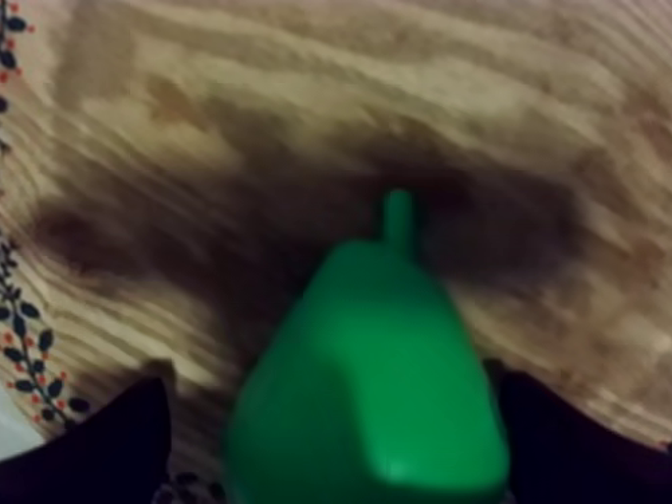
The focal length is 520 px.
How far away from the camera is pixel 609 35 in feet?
0.453

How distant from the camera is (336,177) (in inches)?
5.95

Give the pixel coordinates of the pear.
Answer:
[376, 363]

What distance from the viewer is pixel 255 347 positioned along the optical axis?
16.3 centimetres

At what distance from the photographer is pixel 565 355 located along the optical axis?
0.163 metres

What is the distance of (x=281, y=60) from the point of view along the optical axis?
5.66 inches

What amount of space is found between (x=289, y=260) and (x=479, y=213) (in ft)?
0.194

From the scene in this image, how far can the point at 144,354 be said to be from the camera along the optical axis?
0.167 m

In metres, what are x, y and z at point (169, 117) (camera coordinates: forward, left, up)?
(0.149, 0.050, 0.041)

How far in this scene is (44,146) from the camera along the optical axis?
152 mm

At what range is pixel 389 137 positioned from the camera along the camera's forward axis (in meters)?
0.148

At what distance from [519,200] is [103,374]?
15.2 cm

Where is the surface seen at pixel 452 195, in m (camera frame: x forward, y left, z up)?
(0.151, -0.035, 0.017)

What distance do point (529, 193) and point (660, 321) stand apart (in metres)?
0.071

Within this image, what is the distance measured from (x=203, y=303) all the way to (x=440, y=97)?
3.81 inches
